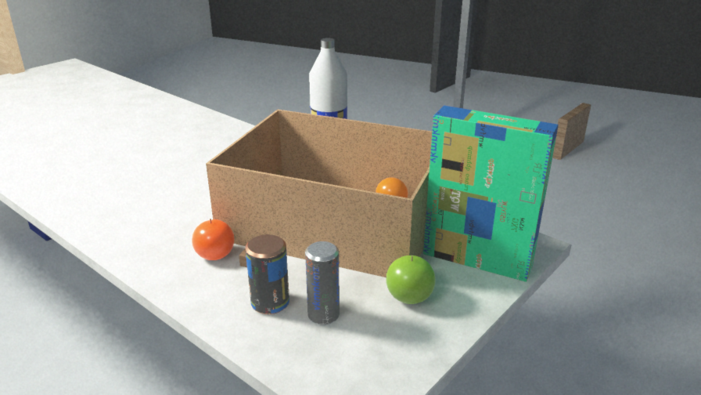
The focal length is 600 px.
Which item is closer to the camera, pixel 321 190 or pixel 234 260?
pixel 321 190

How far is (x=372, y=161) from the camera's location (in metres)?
1.345

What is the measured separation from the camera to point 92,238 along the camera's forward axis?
1.216m

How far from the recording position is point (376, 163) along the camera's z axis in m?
1.343

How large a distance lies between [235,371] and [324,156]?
59.2 centimetres

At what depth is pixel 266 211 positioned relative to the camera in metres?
1.133

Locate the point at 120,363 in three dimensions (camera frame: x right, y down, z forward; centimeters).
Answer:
(-69.5, 50.1, 182.8)

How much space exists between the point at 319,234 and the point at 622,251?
167.5 cm

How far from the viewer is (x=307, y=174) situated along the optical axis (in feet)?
4.669

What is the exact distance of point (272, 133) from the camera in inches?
53.65

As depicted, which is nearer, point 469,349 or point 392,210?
point 469,349

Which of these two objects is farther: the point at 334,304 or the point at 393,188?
the point at 393,188

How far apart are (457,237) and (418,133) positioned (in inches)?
10.50

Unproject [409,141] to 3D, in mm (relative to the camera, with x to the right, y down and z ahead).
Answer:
(126, -120, 1290)

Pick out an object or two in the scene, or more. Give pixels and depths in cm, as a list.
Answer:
- box (487,190): 104.6 cm
- can (267,273): 96.9 cm

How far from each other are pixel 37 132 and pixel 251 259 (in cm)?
106.1

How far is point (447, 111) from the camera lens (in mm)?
1044

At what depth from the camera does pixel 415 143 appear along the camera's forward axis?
1.288 m
